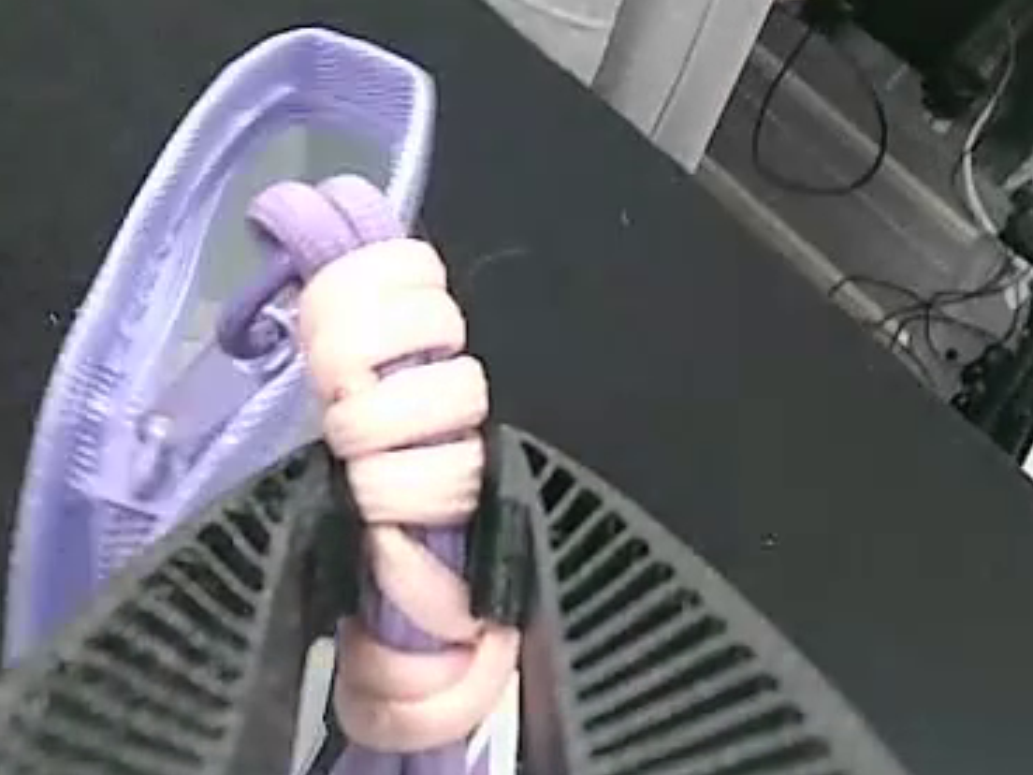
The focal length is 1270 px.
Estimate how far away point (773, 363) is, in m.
0.464
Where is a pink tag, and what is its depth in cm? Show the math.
Position in the image: (405, 391)
Opposite edges: (382, 242), (435, 744)
Size in pixels = √((435 − 382)² + (744 − 242)²) = 505 px
Real size ≈ 5.3 cm
Depth = focal length × real size ÷ size in pixels = 1270 × 5.3 ÷ 505 = 13.3 cm
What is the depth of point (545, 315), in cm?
44.0
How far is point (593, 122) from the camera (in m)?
0.488
